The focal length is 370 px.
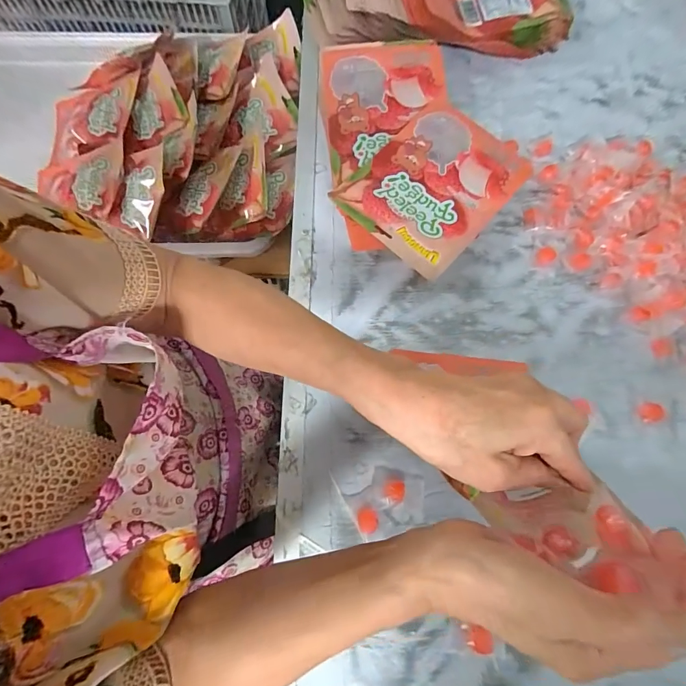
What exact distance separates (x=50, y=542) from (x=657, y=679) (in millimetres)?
480

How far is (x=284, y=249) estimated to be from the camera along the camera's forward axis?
1.810 ft

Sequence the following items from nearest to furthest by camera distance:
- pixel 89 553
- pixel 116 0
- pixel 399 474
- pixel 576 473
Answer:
pixel 89 553
pixel 576 473
pixel 399 474
pixel 116 0

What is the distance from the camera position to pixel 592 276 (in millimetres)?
444

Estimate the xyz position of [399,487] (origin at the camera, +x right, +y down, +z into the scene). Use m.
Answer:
(0.055, 0.142, 0.363)

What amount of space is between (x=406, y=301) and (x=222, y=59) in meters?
0.598

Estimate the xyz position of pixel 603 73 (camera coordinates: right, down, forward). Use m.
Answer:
(0.391, -0.403, 0.555)

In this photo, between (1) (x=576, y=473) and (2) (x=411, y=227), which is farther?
(2) (x=411, y=227)

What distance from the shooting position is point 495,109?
1.732 feet

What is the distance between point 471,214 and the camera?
1.439 ft

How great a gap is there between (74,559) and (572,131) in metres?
0.692

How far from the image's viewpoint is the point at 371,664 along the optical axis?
0.324 meters

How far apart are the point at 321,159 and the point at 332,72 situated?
111 mm

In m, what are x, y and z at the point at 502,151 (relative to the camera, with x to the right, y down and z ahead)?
(0.204, -0.244, 0.473)

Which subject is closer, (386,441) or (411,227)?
(386,441)

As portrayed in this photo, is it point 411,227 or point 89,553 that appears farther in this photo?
point 411,227

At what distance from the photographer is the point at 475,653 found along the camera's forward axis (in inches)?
12.58

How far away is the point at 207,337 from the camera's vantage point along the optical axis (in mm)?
294

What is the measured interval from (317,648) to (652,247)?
0.521 meters

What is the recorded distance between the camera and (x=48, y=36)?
743 mm

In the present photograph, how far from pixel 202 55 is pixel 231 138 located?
25.1 centimetres

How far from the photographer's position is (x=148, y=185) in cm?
56.9

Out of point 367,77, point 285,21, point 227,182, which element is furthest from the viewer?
point 285,21
